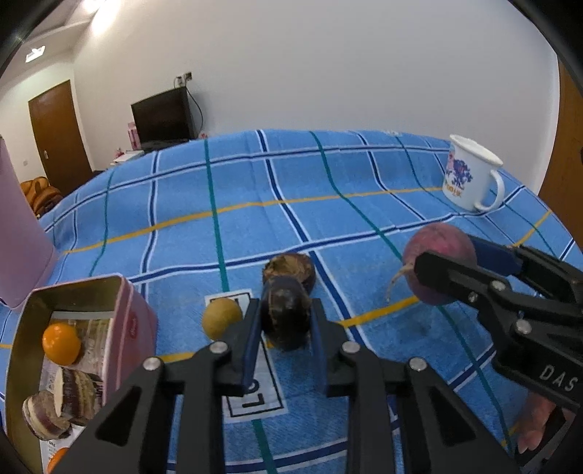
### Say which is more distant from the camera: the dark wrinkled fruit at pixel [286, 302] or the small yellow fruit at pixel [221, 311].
The small yellow fruit

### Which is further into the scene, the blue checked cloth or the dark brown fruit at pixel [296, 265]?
The blue checked cloth

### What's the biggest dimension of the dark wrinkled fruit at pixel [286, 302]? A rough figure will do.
4 cm

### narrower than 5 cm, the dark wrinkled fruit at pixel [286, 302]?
Yes

